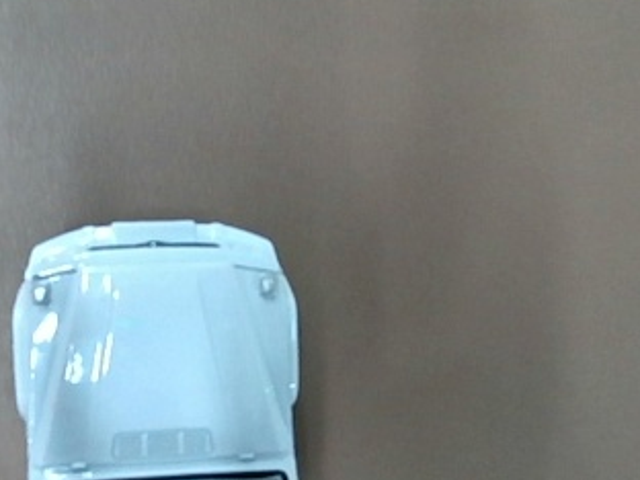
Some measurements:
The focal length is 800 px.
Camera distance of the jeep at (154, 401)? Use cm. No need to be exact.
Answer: 13 cm.
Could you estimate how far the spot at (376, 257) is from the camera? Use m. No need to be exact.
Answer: 0.17 m.
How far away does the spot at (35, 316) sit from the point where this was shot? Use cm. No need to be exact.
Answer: 13 cm.
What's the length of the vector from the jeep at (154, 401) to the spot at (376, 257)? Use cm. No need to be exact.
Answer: 6 cm.
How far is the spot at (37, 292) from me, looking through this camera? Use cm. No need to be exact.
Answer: 13 cm.
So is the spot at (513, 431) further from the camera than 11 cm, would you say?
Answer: Yep.
